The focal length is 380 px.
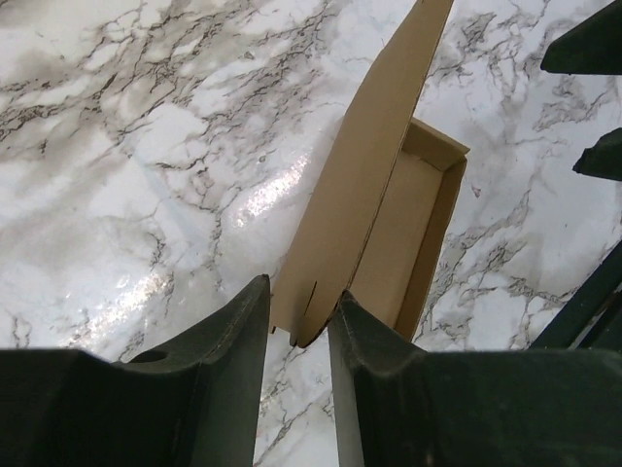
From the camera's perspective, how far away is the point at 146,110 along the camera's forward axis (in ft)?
0.734

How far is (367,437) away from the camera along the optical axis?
0.188ft

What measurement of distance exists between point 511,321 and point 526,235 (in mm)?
65

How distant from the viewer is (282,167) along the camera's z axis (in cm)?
24.0

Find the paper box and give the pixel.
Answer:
(389,195)

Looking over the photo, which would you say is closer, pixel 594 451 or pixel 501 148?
pixel 594 451

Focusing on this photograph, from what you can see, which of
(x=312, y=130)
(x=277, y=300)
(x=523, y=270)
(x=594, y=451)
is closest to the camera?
(x=594, y=451)

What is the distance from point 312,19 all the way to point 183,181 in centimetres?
14.5

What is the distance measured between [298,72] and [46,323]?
20.9 centimetres

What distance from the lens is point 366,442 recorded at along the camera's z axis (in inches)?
2.29

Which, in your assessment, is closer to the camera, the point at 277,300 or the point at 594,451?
the point at 594,451

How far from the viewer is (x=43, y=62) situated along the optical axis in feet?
0.699

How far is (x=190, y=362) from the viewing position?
2.71 inches

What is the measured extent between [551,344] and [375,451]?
278mm

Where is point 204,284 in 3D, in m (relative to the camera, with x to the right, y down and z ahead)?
(-0.062, 0.027, 0.218)

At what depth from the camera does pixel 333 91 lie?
0.844 ft

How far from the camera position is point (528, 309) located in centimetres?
27.1

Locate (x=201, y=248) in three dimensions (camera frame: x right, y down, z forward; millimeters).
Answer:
(-65, 6, 220)
